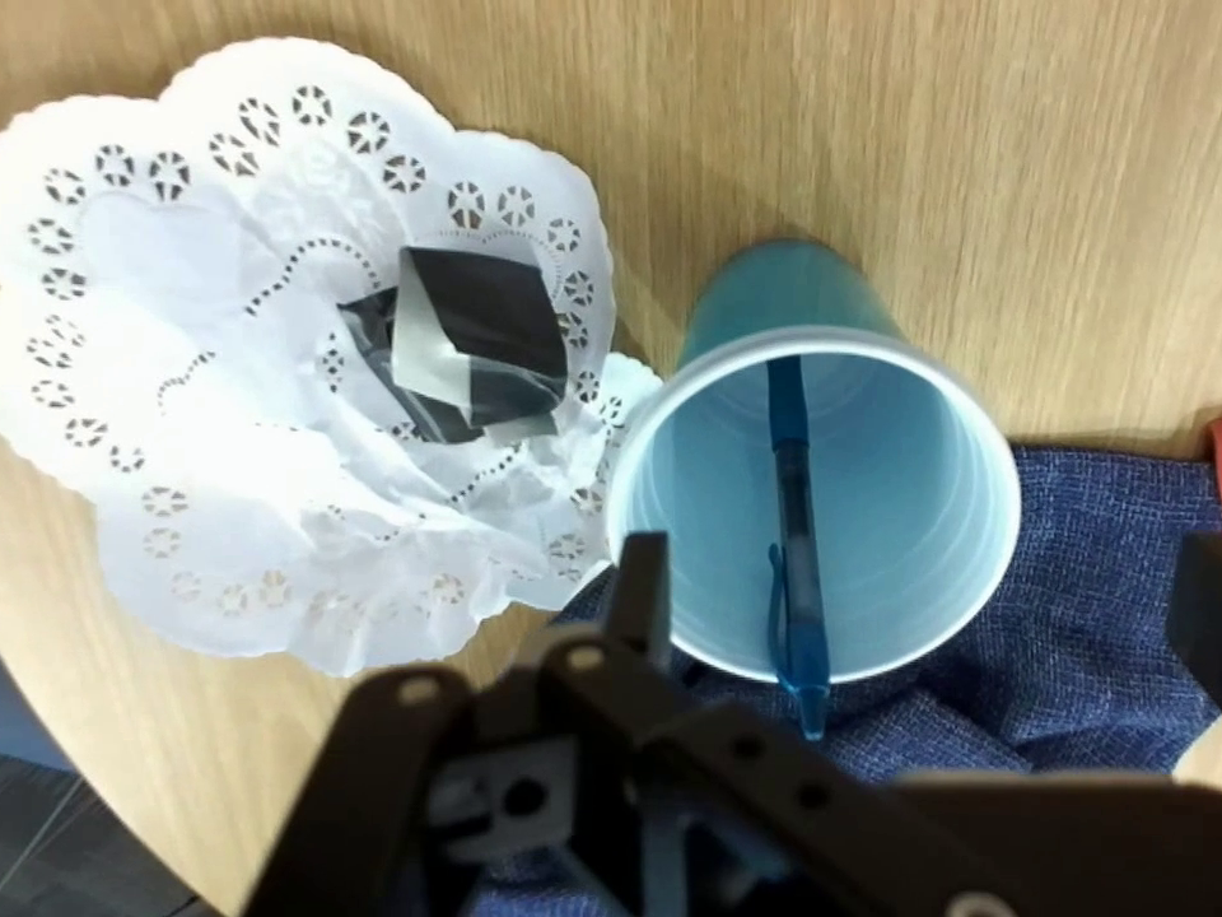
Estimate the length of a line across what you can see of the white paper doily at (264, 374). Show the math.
Actual span ≈ 20.6 cm
Edges: (17, 454), (613, 263)
Span in the image = √((613 - 17)² + (454 - 263)²) = 626 px
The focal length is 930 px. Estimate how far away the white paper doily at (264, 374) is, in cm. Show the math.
Distance from the camera = focal length · actual span / span in the image = 930 · 20.6 / 626 = 30.6 cm
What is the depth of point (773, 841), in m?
0.080
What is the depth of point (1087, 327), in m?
0.334
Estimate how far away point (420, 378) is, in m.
0.284
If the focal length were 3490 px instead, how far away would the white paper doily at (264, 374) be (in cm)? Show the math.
Distance from the camera = focal length · actual span / span in the image = 3490 · 20.6 / 626 = 114.8 cm
